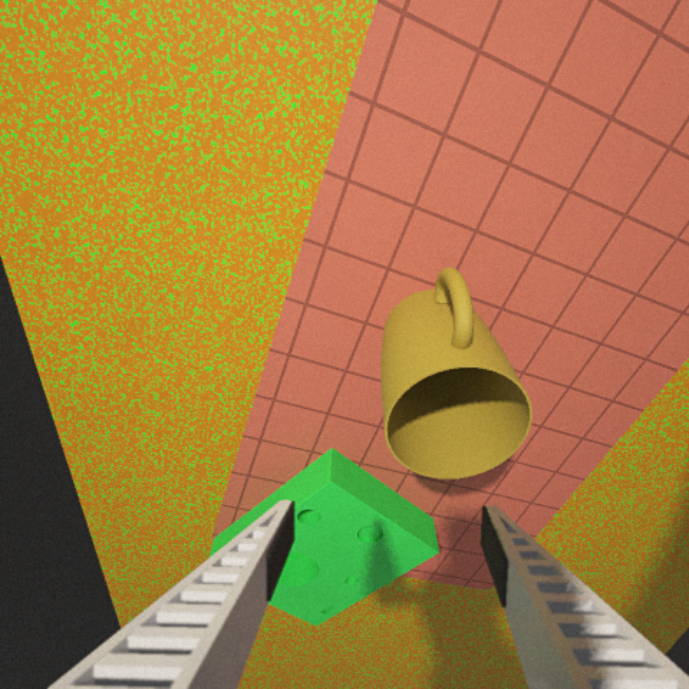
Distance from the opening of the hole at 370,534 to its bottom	0.005 metres
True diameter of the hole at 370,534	0.022 metres
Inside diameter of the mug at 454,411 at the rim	0.076 metres
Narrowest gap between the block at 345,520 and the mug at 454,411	0.094 metres
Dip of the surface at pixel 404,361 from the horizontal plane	89 degrees
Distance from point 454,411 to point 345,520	0.142 metres
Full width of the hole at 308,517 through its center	0.019 metres
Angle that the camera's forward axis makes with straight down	31 degrees
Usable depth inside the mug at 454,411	0.098 metres
